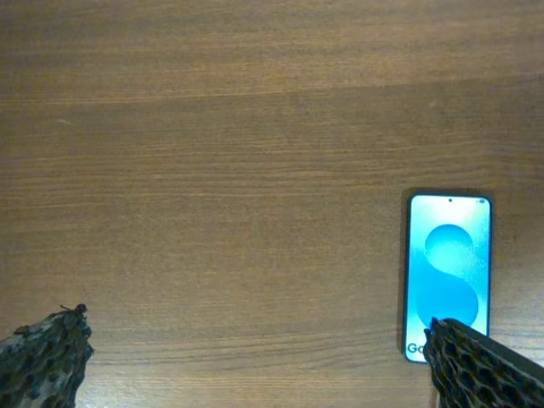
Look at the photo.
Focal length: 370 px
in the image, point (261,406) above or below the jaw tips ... below
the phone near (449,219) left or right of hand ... right
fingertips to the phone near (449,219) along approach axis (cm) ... 23
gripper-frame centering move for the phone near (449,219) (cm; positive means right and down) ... [17, 9]
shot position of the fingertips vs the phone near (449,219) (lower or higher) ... lower
